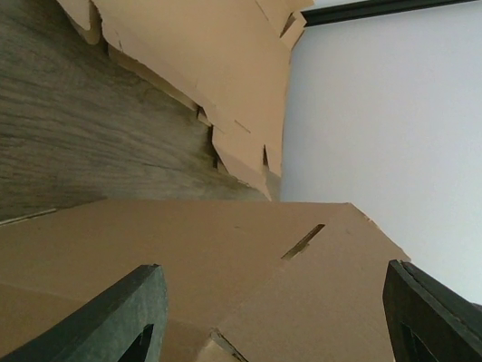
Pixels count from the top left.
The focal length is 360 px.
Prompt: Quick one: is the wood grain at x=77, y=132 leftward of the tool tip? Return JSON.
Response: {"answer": true}

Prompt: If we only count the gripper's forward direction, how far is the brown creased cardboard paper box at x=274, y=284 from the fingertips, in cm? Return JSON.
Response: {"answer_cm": 4.0}

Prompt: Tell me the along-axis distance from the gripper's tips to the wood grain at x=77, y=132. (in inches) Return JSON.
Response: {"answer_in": 10.1}

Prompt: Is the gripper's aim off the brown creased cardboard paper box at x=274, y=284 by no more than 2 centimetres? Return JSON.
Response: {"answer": false}

